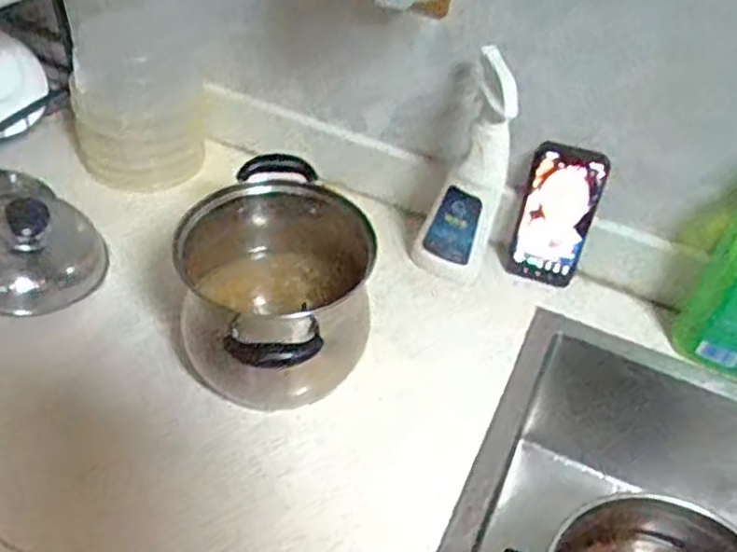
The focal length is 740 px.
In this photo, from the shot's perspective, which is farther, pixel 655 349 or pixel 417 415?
pixel 655 349

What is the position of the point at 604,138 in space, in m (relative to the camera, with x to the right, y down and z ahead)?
(0.284, -0.166, 0.888)

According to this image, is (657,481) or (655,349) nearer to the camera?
(655,349)

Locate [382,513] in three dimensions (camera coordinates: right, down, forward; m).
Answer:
(0.013, 0.212, 0.656)

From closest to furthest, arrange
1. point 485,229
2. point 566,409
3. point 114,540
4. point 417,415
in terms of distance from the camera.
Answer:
point 114,540
point 417,415
point 485,229
point 566,409

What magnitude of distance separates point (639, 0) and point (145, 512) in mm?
715

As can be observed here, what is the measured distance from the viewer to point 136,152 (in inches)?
37.65

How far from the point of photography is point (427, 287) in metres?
0.886

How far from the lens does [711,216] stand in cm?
81.8

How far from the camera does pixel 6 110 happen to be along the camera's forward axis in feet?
3.052

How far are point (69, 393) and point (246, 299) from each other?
20.2 cm

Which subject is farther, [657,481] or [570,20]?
[657,481]

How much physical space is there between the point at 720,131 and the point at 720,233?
11.5cm

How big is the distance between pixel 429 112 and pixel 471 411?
0.371m

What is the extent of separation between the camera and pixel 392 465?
2.281ft

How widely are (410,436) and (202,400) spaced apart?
20.9 cm

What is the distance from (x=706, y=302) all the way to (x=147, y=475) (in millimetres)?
627

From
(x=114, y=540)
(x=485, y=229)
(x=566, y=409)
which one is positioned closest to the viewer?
(x=114, y=540)

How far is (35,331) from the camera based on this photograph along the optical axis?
763 mm

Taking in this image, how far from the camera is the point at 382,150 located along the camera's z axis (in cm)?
95.3

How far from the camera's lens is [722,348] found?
2.680ft

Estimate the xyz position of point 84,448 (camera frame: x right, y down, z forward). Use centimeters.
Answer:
(-26.3, 16.0, 68.1)

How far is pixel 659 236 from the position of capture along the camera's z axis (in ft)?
2.770
